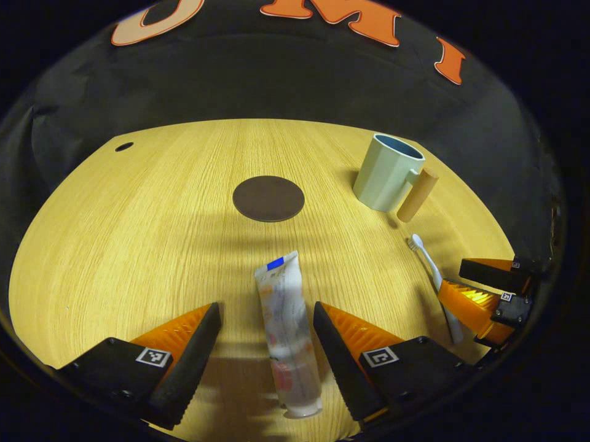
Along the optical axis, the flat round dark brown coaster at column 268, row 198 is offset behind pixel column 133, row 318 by 14 centimeters.
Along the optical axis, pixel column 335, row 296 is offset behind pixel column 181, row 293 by 3 centimeters.
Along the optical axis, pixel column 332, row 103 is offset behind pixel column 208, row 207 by 23 centimeters.
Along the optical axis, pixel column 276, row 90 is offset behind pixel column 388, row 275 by 20 centimeters.
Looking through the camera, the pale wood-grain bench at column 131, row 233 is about 18 centimeters away.
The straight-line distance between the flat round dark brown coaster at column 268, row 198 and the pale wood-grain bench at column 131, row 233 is 19 centimeters.
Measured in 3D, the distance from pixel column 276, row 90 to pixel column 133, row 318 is 58 centimeters.
